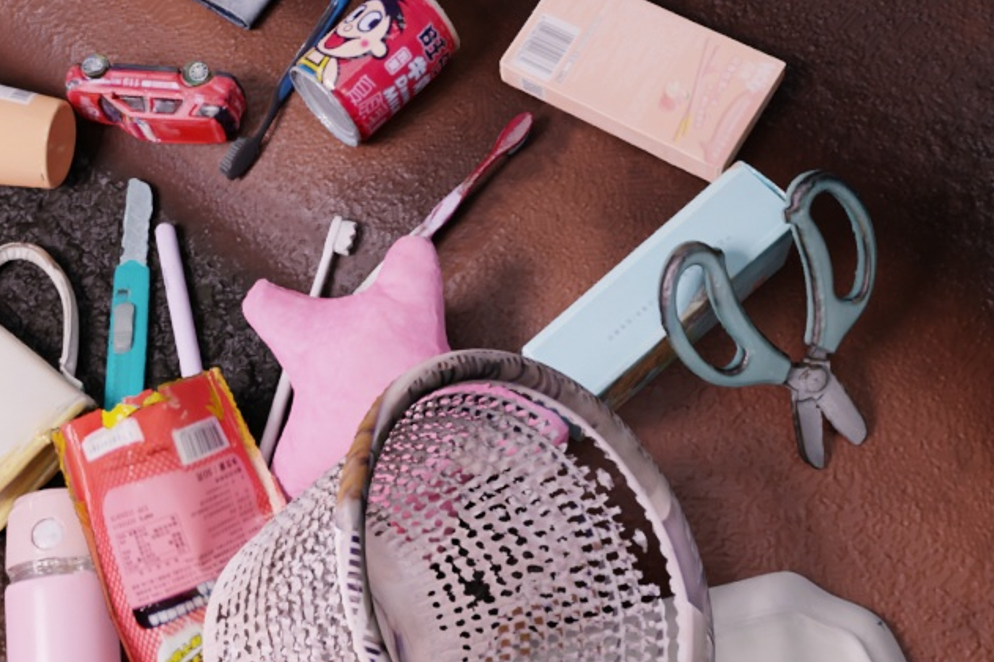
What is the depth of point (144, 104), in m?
0.93
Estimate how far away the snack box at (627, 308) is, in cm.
83.8
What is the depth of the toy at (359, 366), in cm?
84.4
